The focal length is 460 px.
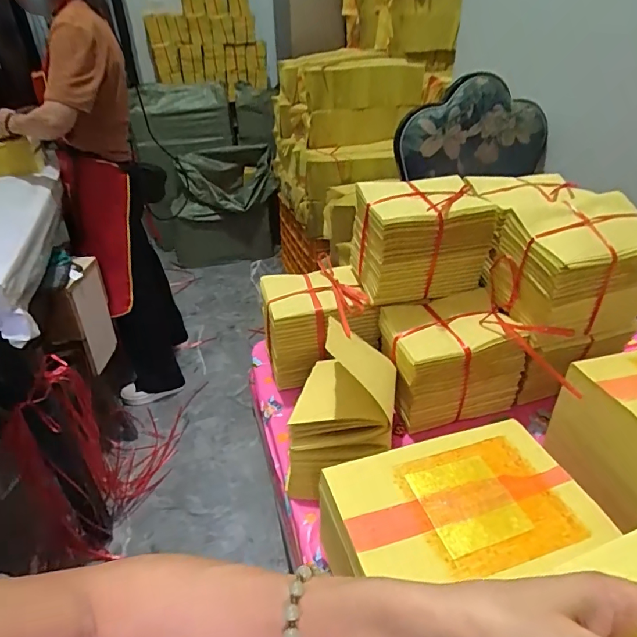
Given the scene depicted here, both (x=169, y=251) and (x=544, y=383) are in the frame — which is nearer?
(x=544, y=383)

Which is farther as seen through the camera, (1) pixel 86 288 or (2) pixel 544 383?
(1) pixel 86 288

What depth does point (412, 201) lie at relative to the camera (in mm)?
620

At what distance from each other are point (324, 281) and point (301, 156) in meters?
1.433

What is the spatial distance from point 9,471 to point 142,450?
387 mm

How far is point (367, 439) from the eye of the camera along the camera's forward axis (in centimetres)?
51.5

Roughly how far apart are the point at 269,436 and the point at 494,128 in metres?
1.049

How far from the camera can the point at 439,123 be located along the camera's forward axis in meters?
1.262

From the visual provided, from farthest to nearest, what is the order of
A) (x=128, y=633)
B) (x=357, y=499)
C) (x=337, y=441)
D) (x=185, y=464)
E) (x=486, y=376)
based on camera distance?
(x=185, y=464) > (x=486, y=376) > (x=337, y=441) > (x=357, y=499) > (x=128, y=633)

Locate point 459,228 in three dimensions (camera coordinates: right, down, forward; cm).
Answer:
(18.6, -11.8, 61.2)

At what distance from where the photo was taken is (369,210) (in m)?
0.624

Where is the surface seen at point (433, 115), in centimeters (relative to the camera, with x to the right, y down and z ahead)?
(30.7, -54.1, 124.3)

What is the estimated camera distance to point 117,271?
4.827 feet

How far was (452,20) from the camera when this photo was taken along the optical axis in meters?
2.049

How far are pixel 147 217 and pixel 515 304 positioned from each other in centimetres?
234.2

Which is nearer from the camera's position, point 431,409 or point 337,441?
point 337,441

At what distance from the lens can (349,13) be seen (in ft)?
6.932

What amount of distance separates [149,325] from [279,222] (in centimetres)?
88.8

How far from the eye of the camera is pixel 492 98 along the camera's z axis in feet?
4.056

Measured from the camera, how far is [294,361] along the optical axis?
0.685 meters

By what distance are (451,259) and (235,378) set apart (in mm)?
1265

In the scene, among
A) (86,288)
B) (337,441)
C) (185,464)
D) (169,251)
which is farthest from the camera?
(169,251)

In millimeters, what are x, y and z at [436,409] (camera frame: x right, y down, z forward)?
(159, 123, 627)
